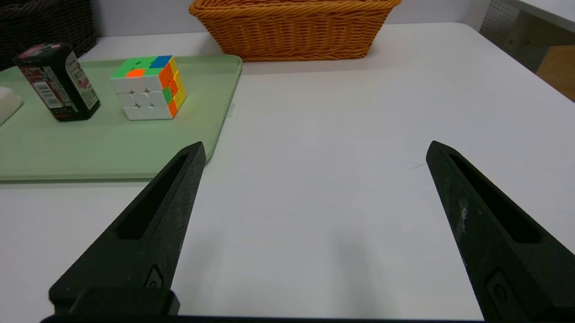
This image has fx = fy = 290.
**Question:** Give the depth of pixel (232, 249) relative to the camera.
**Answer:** 8.3 inches

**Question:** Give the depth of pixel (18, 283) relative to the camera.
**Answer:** 7.8 inches

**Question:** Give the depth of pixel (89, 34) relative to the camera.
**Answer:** 21.4 inches

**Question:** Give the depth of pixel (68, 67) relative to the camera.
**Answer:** 12.5 inches

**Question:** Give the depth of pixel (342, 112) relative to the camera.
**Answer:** 13.3 inches

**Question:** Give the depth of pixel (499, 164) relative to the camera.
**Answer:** 10.3 inches

